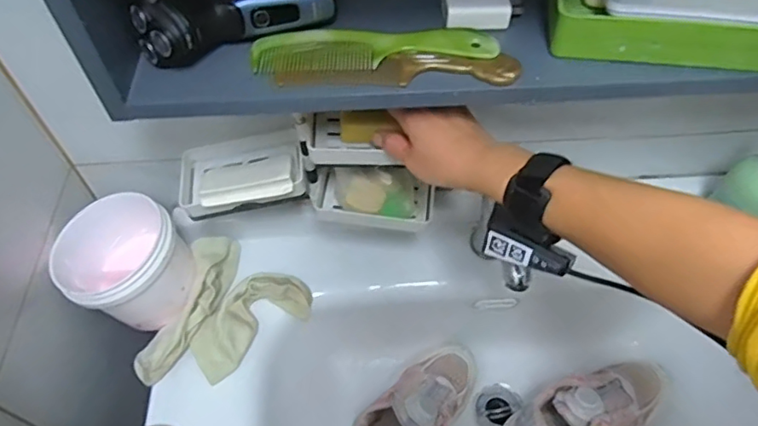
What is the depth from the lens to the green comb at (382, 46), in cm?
44.9
